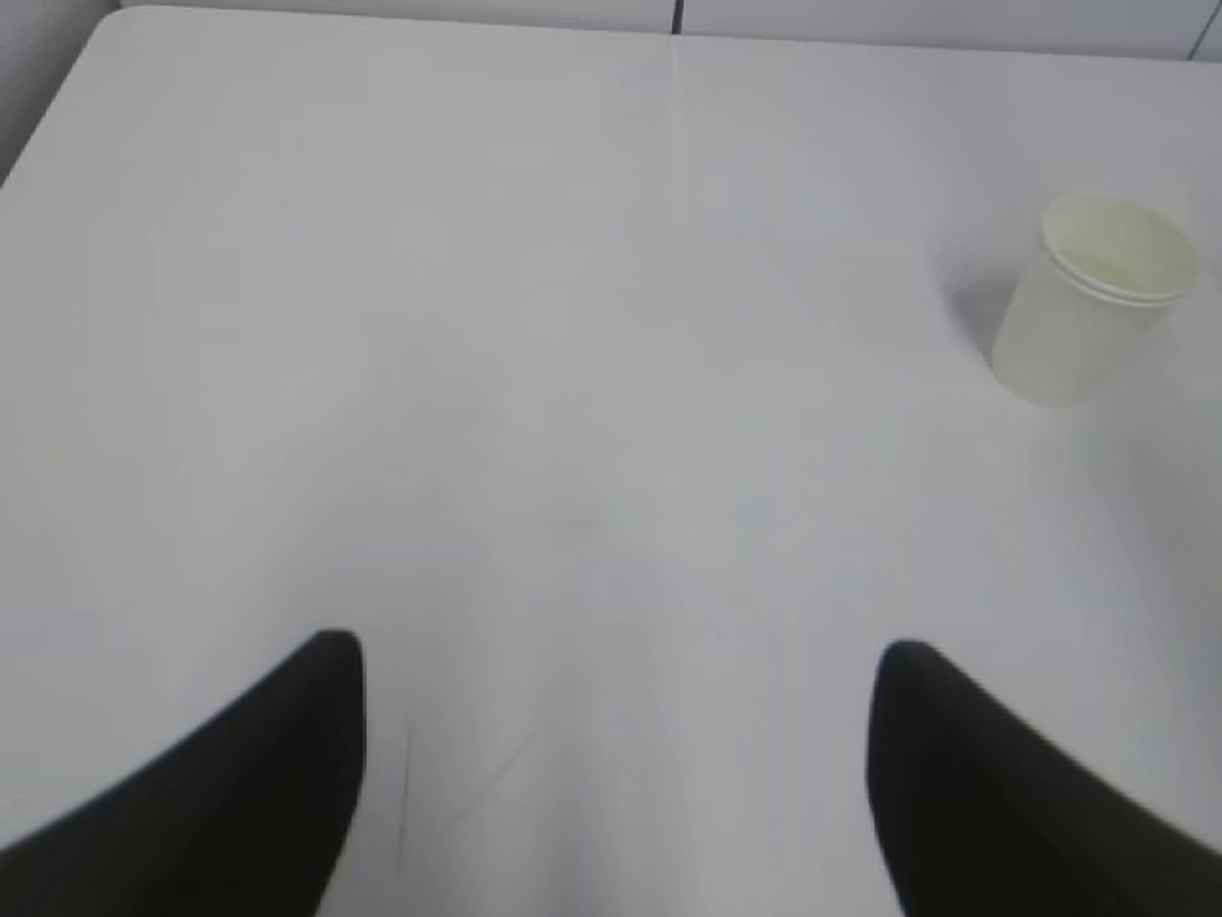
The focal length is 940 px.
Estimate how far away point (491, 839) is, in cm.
31.9
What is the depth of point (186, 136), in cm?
54.9
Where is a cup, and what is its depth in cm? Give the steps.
Location: (1114, 262)
Edges: (1059, 406), (1137, 203)
Apparent span = sqrt((1137 - 1059)^2 + (406 - 203)^2) = 217 px
Physical span ≈ 9.6 cm
Distance = focal length * physical span / apparent span = 940 * 9.6 / 217 = 41.6 cm
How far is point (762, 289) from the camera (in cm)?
49.9
